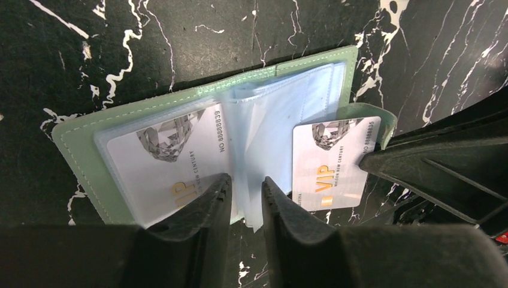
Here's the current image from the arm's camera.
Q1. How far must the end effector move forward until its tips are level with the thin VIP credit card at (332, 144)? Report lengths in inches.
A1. 1.0 inches

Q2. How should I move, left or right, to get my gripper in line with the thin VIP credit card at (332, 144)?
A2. Right

